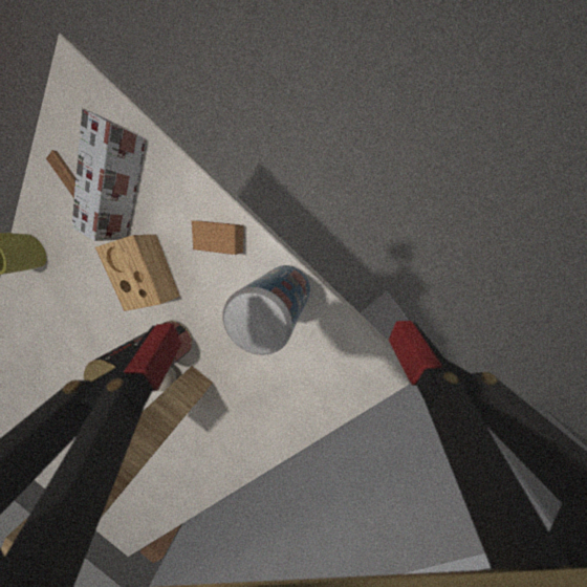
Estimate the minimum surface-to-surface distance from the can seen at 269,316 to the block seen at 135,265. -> Approximately 6 inches.
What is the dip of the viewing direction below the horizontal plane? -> Approximately 69°.
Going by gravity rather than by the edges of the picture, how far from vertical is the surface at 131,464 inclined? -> Approximately 0°.
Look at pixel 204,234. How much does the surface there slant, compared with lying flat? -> Approximately 0°.
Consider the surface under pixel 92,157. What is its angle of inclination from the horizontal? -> Approximately 0°.
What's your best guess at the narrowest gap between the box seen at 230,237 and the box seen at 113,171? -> Approximately 4 inches.
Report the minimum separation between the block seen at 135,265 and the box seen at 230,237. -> Approximately 3 inches.
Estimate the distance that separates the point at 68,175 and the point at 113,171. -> Approximately 5 inches.
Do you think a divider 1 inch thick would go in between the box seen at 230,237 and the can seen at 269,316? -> Yes.
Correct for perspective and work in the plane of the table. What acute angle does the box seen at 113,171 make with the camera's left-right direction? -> Approximately 63°.
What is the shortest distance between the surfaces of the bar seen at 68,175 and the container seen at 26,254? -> Approximately 5 inches.
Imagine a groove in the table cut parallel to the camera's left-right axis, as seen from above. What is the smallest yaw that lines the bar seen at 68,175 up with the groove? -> Approximately 59°.
